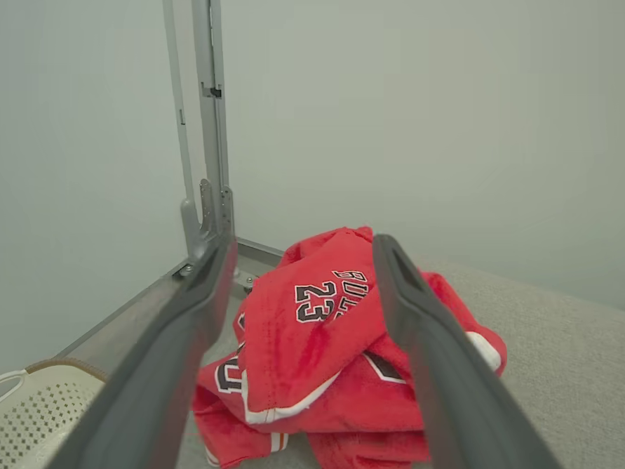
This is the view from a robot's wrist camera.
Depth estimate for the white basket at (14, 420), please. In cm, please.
Roughly 49.1 centimeters
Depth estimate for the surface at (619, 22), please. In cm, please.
Roughly 50.2 centimeters
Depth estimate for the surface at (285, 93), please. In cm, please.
Roughly 75.6 centimeters
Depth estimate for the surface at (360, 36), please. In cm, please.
Roughly 64.5 centimeters
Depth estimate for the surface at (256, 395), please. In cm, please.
Roughly 19.6 centimeters
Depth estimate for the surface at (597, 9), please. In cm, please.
Roughly 50.5 centimeters
